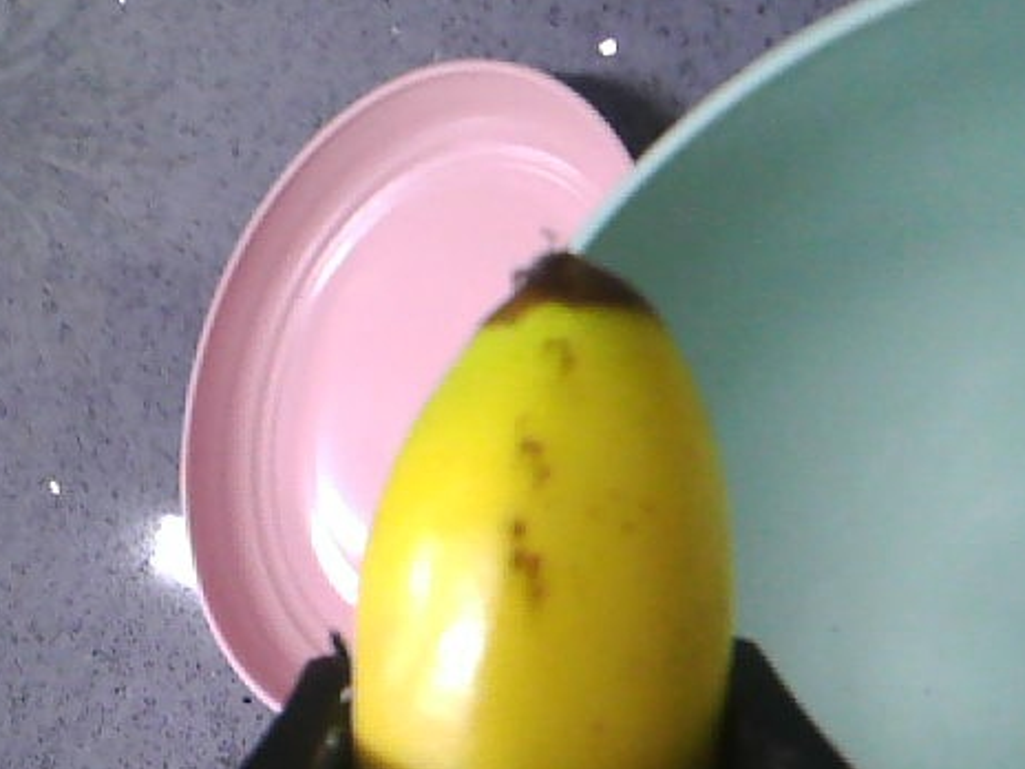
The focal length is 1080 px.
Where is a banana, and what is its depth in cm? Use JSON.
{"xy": [540, 681], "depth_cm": 8.2}
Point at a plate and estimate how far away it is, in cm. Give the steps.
Position in the image: (387, 239)
Endpoints: (201, 592), (516, 67)
Apparent size = √((516 - 201)² + (592 - 67)²) = 612 px
Physical size ≈ 19.8 cm
Depth = focal length · physical size / apparent size = 1080 · 19.8 / 612 = 34.9 cm
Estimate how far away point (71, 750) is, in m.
0.430
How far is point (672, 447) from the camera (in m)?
0.090
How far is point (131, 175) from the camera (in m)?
0.504
